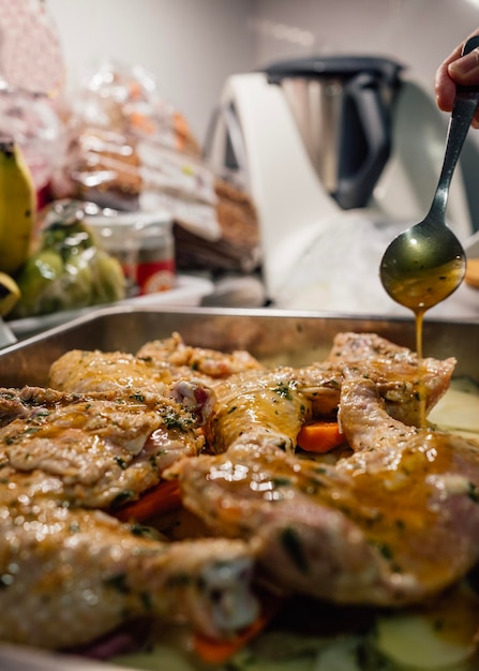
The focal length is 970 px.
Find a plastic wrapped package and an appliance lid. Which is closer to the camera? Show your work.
Plastic wrapped package: pixel (153, 168), depth ≈ 113.4 cm
Appliance lid: pixel (334, 68), depth ≈ 127.4 cm
Depths: 113.4 < 127.4
Closer: plastic wrapped package
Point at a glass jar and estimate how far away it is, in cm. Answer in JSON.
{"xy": [138, 248], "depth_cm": 102.6}
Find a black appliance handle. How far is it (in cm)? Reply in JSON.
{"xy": [373, 140], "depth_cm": 125.7}
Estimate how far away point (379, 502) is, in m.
0.603
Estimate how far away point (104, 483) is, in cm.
63.1
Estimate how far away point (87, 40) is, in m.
1.314
